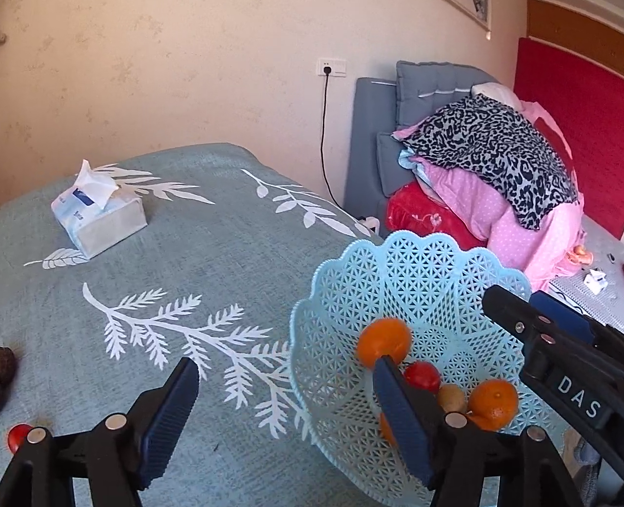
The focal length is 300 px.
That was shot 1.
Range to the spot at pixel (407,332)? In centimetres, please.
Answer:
The spot at pixel (407,332) appears at a camera distance of 20 cm.
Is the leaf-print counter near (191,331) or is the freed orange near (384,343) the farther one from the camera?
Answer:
Out of the leaf-print counter near (191,331) and the freed orange near (384,343), the one further from the camera is the leaf-print counter.
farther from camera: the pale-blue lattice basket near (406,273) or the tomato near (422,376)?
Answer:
Ranking the pale-blue lattice basket near (406,273) and the tomato near (422,376) by depth, the farther comes out as the pale-blue lattice basket.
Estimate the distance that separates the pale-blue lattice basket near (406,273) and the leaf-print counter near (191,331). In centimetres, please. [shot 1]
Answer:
The actual distance between the pale-blue lattice basket near (406,273) and the leaf-print counter near (191,331) is close to 19 cm.
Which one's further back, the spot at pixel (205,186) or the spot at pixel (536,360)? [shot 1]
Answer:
Of the spot at pixel (205,186) and the spot at pixel (536,360), the more remote from the camera is the spot at pixel (205,186).
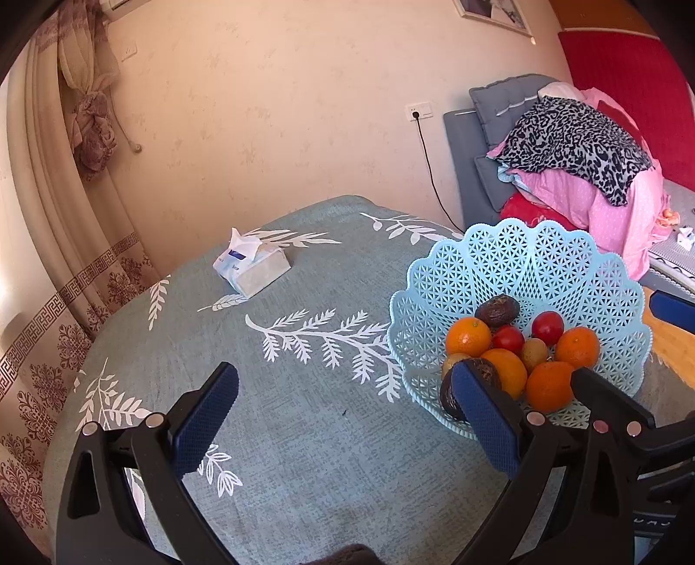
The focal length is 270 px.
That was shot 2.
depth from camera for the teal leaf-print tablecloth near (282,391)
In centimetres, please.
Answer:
The range from the camera to the teal leaf-print tablecloth near (282,391) is 24 cm.
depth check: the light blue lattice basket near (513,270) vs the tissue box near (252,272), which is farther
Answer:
Ranking the light blue lattice basket near (513,270) and the tissue box near (252,272) by depth, the farther comes out as the tissue box.
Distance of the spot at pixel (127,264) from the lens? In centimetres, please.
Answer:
The photo places the spot at pixel (127,264) at a depth of 88 cm.
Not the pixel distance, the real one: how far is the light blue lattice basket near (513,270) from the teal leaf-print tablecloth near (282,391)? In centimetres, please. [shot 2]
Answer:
From the light blue lattice basket near (513,270) to the teal leaf-print tablecloth near (282,391) it is 26 cm.
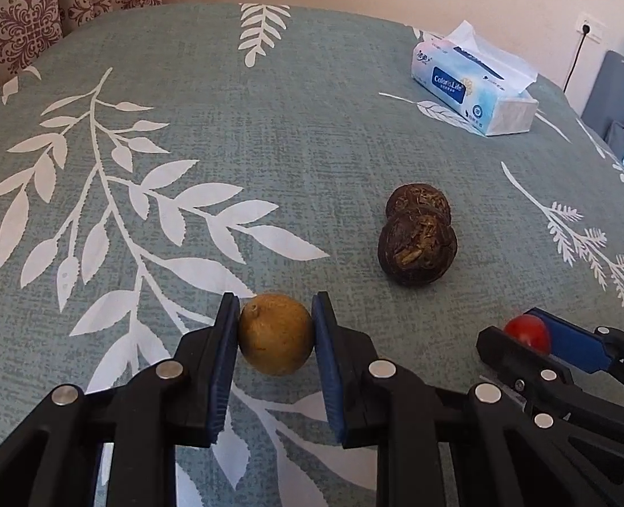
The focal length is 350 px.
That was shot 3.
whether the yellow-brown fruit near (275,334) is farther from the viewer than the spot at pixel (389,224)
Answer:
no
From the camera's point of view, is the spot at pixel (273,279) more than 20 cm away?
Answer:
no
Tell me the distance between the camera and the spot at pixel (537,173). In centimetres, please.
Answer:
The spot at pixel (537,173) has a depth from the camera of 27 cm.
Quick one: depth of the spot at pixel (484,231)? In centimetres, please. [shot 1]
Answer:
Along the camera's viewing axis, the spot at pixel (484,231) is 111 cm out.
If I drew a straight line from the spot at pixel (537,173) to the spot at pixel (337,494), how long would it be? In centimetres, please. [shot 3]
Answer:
distance from the spot at pixel (537,173) to the spot at pixel (337,494) is roughly 30 cm
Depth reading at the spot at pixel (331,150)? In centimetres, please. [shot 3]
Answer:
The depth of the spot at pixel (331,150) is 23 cm.
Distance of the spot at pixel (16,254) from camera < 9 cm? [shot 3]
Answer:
no
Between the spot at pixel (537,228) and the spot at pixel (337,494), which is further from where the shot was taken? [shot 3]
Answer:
From the camera's viewpoint, the farther of the spot at pixel (337,494) and the spot at pixel (537,228) is the spot at pixel (537,228).
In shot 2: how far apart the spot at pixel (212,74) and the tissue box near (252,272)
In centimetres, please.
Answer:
The estimated distance from the tissue box near (252,272) to the spot at pixel (212,74) is 109 cm.
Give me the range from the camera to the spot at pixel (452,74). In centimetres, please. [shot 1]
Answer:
From the lens, the spot at pixel (452,74) is about 143 cm away.
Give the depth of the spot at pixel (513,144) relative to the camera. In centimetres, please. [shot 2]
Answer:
Along the camera's viewing axis, the spot at pixel (513,144) is 108 cm out.
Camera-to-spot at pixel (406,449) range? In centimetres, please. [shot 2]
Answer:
From the lens, the spot at pixel (406,449) is about 16 cm away.
